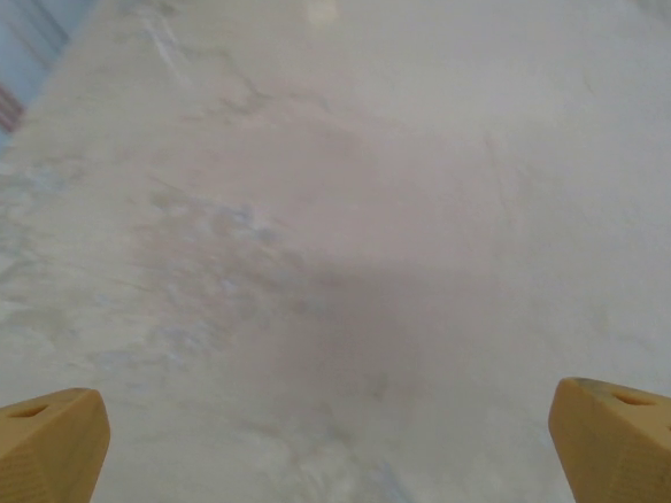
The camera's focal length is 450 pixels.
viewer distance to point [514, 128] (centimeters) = 27.0
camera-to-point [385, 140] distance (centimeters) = 28.2
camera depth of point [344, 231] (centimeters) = 25.6
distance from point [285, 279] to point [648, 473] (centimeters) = 19.4
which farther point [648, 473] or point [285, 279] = point [285, 279]
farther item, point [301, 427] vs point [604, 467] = point [301, 427]
